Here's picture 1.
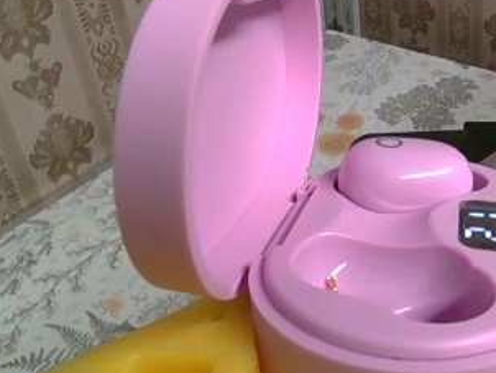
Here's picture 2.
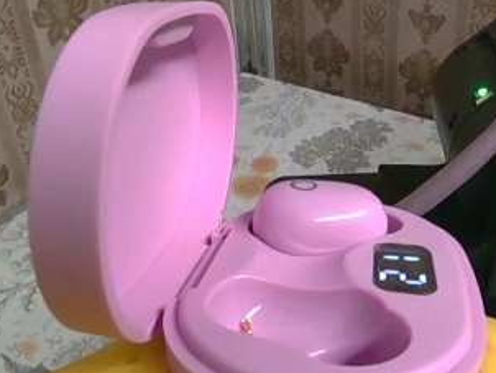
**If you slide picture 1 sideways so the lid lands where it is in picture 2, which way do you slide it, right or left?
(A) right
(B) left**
(B) left

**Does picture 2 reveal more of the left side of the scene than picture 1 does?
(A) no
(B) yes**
(A) no

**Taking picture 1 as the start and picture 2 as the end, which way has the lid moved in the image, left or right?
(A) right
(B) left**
(B) left

